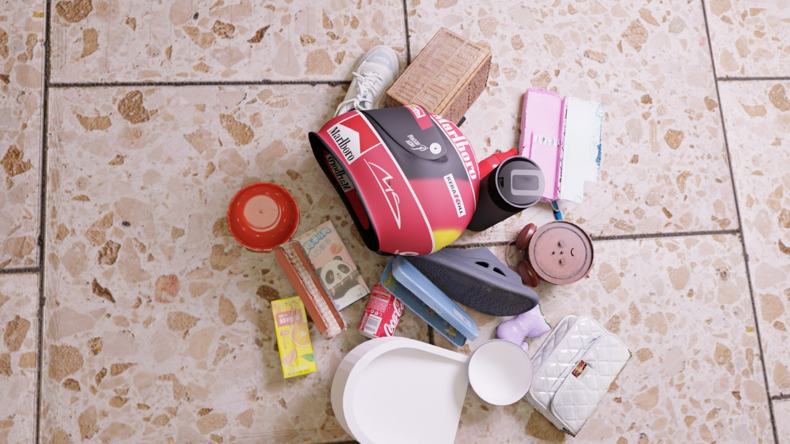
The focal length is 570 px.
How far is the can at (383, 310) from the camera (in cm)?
100.3
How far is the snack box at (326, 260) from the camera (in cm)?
101.9
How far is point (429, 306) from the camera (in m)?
0.971
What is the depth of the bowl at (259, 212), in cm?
101.1
